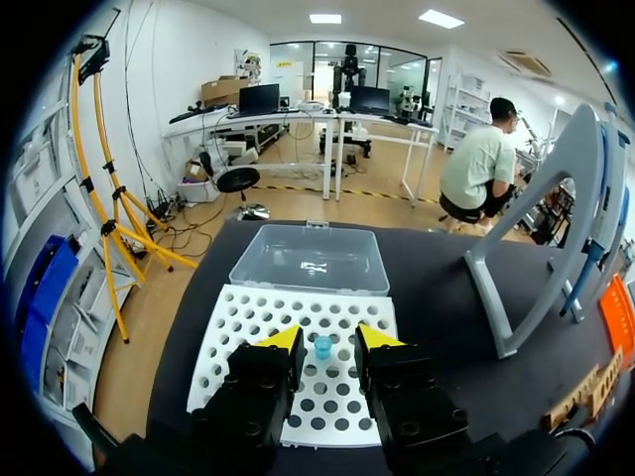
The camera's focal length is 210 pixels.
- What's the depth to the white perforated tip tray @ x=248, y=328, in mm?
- Close to 125mm.
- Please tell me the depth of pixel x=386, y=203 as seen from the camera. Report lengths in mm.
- Roughly 1799mm from the viewpoint.
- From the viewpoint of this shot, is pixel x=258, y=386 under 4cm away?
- no
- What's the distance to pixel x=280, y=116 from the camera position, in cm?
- 124.9cm.
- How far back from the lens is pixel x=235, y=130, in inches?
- 91.3in from the camera.
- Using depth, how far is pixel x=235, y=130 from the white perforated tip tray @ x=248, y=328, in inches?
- That's roughly 117.7in.
